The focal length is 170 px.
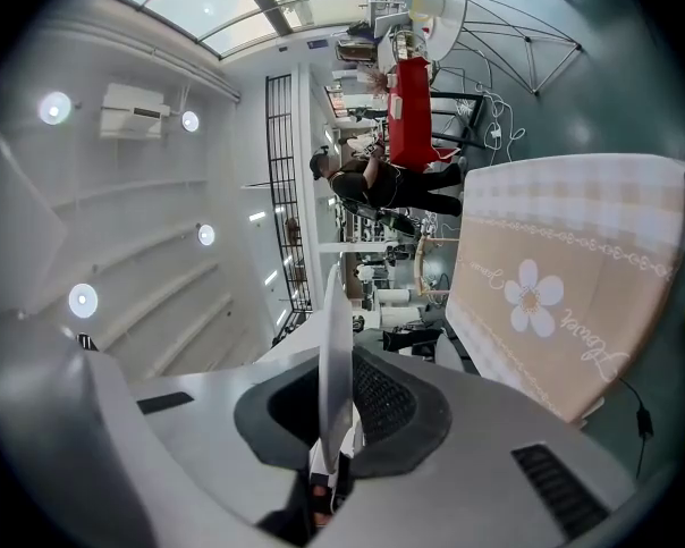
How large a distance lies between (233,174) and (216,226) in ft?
6.183

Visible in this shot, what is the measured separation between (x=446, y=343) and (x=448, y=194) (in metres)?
1.723

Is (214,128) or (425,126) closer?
(425,126)

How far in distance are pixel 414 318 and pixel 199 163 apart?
273.08 inches

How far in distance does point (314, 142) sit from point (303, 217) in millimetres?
2133

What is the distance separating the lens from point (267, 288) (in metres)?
7.258

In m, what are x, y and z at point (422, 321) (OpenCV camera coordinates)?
(1.263, 0.768, 2.553)

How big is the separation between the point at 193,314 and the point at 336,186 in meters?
5.992

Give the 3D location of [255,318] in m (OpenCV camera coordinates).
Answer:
(-3.784, 1.954, 7.053)

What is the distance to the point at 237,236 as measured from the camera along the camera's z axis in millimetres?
5413

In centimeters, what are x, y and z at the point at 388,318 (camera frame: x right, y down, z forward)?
(76.1, 74.2, 278.6)

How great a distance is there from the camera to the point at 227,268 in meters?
5.870

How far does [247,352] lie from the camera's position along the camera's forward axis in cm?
664.3

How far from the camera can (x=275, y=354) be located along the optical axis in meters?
2.751

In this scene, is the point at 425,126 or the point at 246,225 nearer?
the point at 425,126

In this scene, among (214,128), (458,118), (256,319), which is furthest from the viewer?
(256,319)

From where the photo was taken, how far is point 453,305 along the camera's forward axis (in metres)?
0.647

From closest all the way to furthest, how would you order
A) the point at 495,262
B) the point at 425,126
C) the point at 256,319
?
the point at 495,262, the point at 425,126, the point at 256,319

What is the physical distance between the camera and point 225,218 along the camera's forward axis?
5.056m

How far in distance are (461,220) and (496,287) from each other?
144.4 centimetres

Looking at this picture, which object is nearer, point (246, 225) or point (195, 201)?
point (195, 201)

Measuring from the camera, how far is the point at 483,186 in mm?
399

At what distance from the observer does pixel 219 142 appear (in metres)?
3.835
